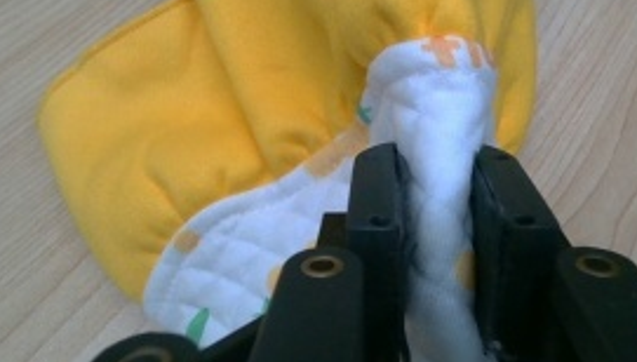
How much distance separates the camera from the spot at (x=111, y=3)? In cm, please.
About 20.8 cm
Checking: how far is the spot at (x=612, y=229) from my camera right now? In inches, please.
About 6.5 in
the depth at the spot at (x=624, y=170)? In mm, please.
About 171 mm
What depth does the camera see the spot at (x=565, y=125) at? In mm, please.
About 178 mm
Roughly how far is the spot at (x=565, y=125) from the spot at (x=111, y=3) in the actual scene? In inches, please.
About 7.1 in
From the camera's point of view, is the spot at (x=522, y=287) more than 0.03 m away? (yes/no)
Yes
